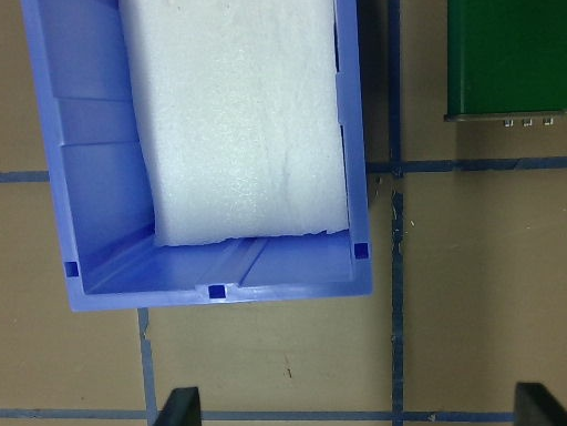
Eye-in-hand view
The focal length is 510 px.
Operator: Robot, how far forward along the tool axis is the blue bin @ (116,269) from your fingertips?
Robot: 21.6 centimeters.
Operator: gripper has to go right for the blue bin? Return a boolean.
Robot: False
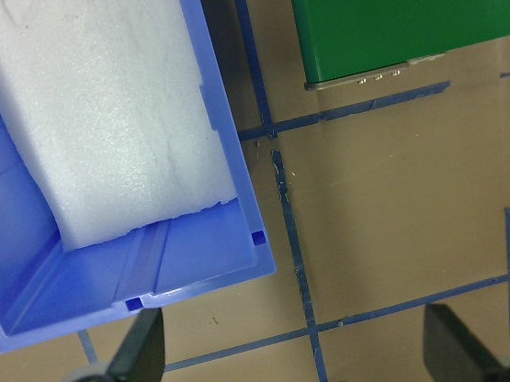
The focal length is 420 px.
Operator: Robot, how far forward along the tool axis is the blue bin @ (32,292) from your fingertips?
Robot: 16.1 centimeters.
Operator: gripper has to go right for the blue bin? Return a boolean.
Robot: False
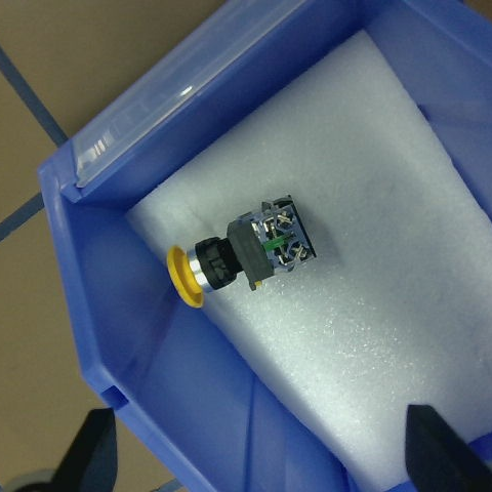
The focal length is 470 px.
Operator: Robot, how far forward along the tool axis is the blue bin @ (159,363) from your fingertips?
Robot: 5.8 centimeters.
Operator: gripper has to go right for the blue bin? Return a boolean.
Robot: False
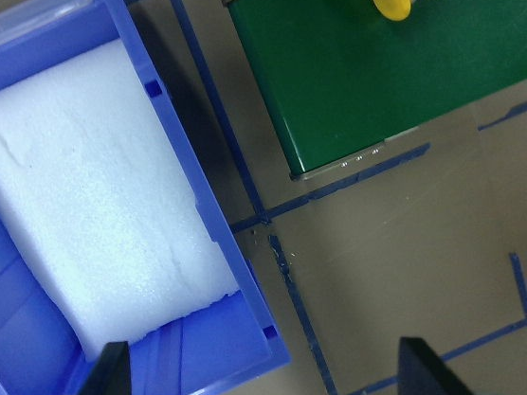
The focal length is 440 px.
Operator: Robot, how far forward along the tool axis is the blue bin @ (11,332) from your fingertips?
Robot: 17.8 centimeters.
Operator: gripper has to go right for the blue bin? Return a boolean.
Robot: False
